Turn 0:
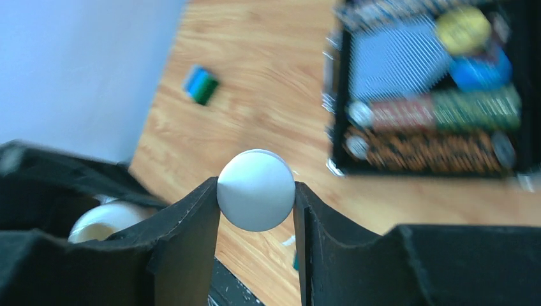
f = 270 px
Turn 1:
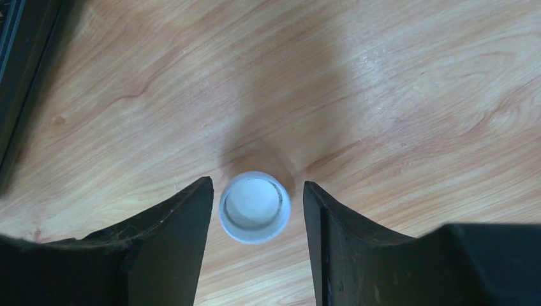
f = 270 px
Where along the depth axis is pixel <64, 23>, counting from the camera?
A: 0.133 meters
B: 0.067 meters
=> A
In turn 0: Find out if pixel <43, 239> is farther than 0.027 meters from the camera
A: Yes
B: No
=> A
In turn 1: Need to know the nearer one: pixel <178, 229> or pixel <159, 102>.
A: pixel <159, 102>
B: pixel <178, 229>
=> B
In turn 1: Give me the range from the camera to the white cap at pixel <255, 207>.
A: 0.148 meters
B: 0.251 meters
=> A
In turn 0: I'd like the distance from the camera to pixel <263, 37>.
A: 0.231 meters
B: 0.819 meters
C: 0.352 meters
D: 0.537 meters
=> D
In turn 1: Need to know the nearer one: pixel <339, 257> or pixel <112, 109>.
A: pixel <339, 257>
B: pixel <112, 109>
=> A
